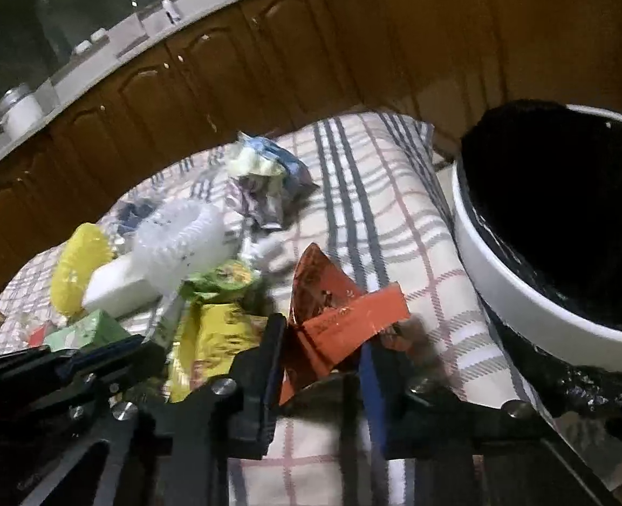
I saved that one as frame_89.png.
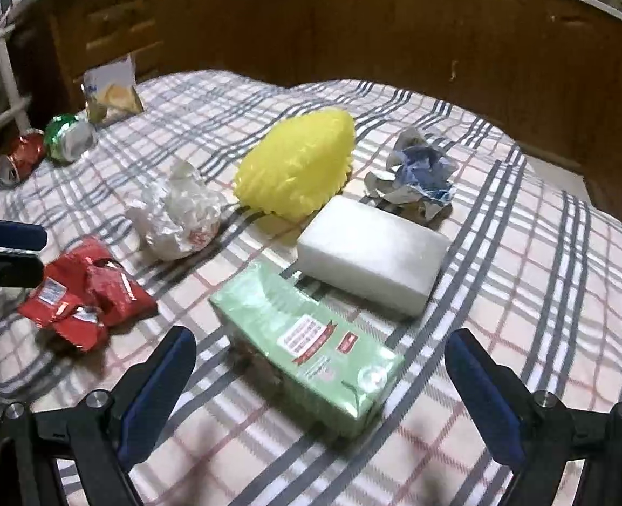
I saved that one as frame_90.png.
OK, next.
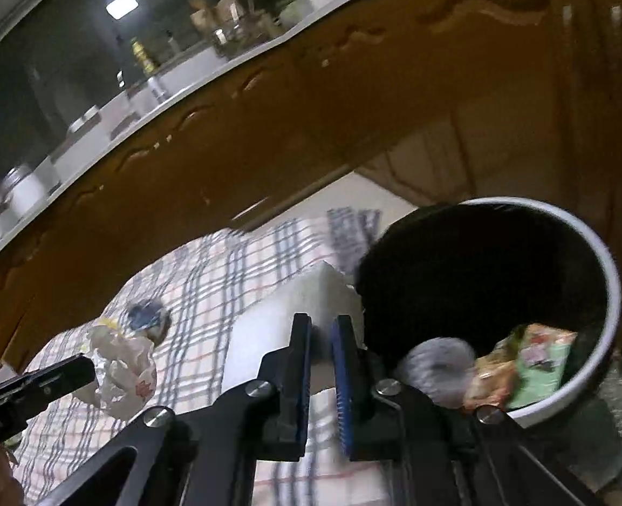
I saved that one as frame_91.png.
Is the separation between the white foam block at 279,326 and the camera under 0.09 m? No.
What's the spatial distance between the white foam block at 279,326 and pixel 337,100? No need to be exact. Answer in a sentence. The Euclidean distance from the white foam block at 279,326 to pixel 337,100 measures 1.24 m.
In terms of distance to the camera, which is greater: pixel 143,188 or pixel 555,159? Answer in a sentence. Comparing how far pixel 143,188 and pixel 555,159 are from the camera, the farther is pixel 143,188.
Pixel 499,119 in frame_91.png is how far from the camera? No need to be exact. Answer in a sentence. In camera coordinates, pixel 499,119 in frame_91.png has a depth of 0.49 m.
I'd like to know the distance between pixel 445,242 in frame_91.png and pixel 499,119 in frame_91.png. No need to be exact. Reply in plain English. Straight-line distance, pixel 445,242 in frame_91.png to pixel 499,119 in frame_91.png: 0.38 m.
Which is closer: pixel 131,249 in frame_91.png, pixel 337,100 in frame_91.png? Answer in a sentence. Measured from the camera, the closer of pixel 131,249 in frame_91.png and pixel 337,100 in frame_91.png is pixel 337,100 in frame_91.png.
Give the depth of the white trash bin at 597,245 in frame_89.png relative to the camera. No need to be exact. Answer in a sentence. The depth at the white trash bin at 597,245 in frame_89.png is 0.22 m.
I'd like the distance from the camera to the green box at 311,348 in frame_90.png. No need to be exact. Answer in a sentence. The green box at 311,348 in frame_90.png appears at a camera distance of 0.13 m.
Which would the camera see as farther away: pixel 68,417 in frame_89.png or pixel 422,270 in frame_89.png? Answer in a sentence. Seen from the camera, of pixel 68,417 in frame_89.png and pixel 422,270 in frame_89.png the further one is pixel 422,270 in frame_89.png.
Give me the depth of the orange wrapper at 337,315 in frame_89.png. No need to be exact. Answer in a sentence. The distance between the lens and the orange wrapper at 337,315 in frame_89.png is 0.12 m.
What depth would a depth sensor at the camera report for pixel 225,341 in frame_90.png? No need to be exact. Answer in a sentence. From where the picture was taken, pixel 225,341 in frame_90.png is about 0.18 m away.
